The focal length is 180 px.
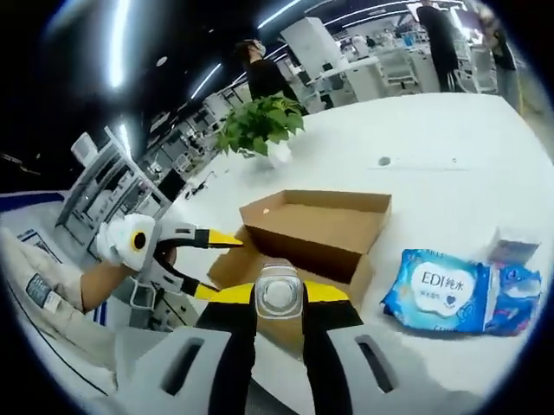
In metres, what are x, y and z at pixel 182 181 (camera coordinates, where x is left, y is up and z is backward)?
(1.493, 0.370, -2.561)

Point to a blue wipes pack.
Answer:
[459,290]

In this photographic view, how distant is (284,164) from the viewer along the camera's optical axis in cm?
75.0

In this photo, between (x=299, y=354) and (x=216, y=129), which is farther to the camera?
(x=216, y=129)

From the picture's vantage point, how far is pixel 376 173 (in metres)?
0.426

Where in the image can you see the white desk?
(433, 156)

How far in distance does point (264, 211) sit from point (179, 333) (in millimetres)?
420

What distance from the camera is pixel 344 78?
3.188 metres

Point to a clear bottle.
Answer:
[279,292]

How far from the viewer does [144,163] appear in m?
5.047

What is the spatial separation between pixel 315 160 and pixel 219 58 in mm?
5285

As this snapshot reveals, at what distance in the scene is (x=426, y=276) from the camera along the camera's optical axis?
181 millimetres

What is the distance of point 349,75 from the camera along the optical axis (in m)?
2.248

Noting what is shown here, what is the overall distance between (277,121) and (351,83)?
2715 mm

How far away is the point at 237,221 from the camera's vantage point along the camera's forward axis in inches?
24.80

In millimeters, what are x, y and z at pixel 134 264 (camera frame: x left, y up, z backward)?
(179, -75, -167)

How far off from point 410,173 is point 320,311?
0.435 m

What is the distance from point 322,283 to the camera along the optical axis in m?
0.311

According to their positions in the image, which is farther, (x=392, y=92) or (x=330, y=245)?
(x=392, y=92)

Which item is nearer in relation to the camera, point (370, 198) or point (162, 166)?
point (370, 198)

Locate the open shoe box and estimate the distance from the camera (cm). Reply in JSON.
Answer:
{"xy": [316, 226], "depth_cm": 33.5}
